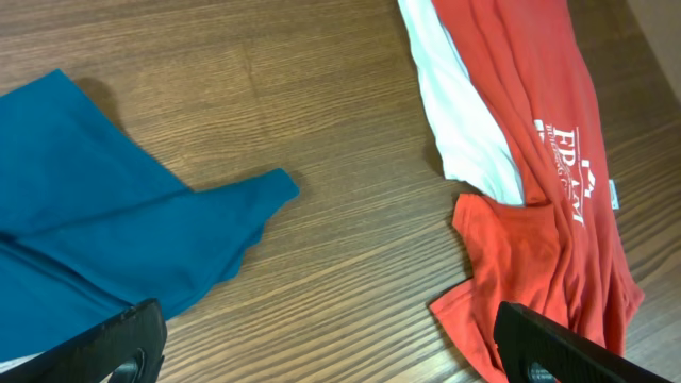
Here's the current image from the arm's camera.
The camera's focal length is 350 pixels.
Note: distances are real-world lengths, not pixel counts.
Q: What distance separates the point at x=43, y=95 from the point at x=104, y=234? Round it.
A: 12 centimetres
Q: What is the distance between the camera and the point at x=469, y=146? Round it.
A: 33 centimetres
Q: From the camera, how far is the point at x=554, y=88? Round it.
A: 37 centimetres
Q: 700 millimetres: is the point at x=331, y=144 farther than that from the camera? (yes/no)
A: No
